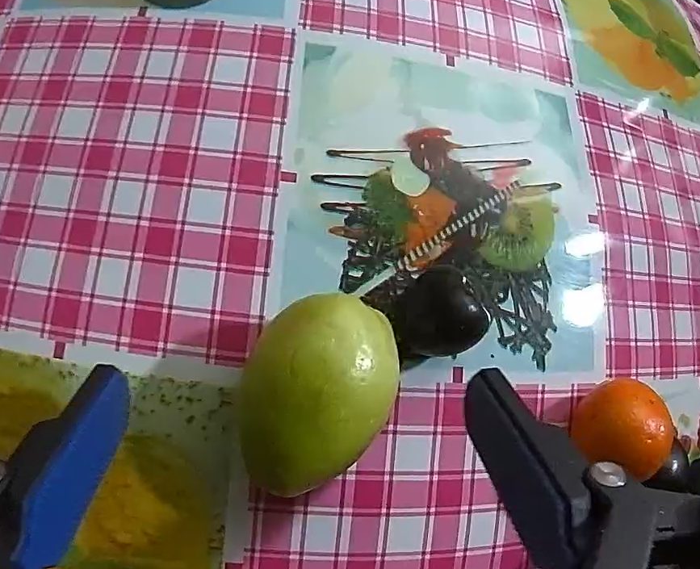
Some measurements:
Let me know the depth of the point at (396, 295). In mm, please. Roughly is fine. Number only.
158
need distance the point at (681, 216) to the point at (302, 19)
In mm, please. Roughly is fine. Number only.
189
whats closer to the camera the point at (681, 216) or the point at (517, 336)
point at (517, 336)
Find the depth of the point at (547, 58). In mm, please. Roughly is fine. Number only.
194
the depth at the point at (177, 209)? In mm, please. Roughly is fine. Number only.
148
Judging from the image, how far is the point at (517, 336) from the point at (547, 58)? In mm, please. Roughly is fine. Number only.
126
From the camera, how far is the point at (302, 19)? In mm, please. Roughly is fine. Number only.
172
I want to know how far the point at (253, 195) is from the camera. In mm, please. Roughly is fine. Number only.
155
